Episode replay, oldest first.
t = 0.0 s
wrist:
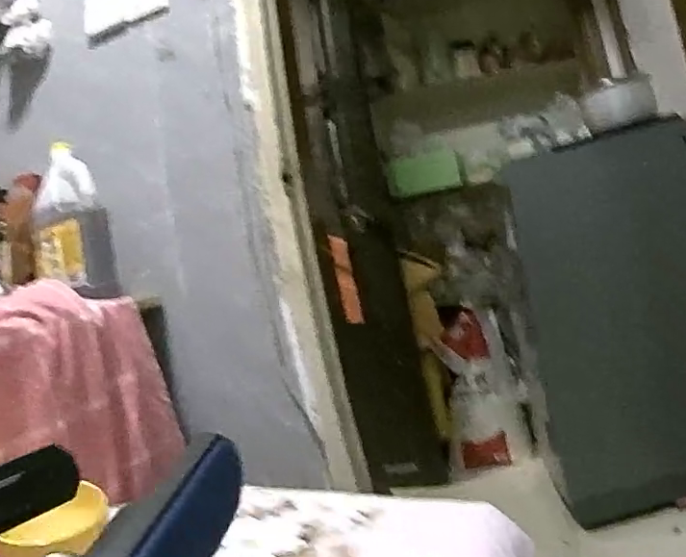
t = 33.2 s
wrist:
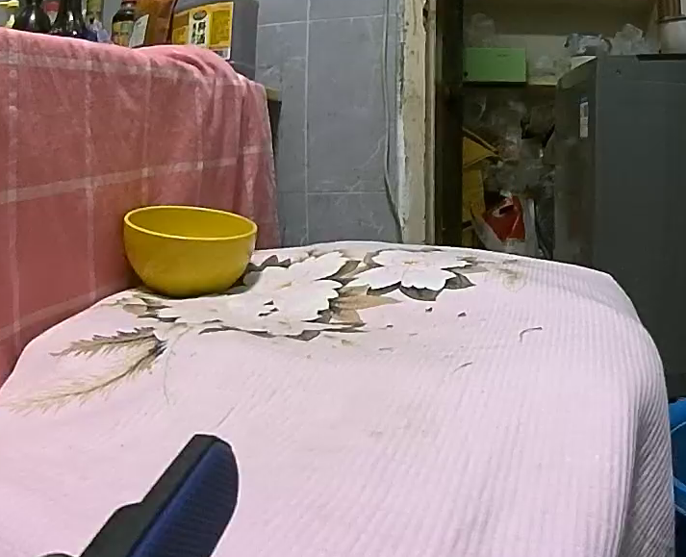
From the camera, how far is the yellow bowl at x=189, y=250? 52.0 cm
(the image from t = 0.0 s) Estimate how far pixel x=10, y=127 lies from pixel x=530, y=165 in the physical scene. 102.9 cm
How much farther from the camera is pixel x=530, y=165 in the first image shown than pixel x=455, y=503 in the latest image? 88.5 cm
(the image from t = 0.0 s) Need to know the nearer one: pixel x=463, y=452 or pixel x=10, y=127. pixel x=10, y=127
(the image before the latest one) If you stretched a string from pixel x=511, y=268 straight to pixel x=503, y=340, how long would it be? 45.0 cm
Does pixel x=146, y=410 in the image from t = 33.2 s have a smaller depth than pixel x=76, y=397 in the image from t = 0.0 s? yes
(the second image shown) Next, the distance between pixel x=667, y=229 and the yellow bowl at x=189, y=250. 107.8 cm
